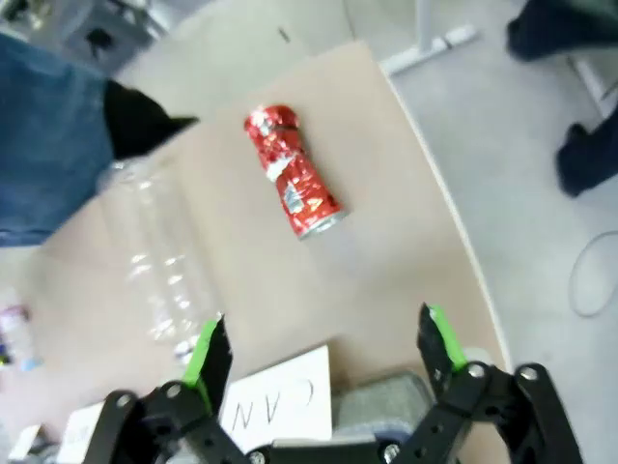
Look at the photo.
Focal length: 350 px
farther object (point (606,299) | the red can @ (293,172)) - Point (606,299).
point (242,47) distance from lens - 122.6 centimeters.
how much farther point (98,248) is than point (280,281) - 7.8 centimeters.
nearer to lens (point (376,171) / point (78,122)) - Point (376,171).
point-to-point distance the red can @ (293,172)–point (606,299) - 131.9 centimeters.
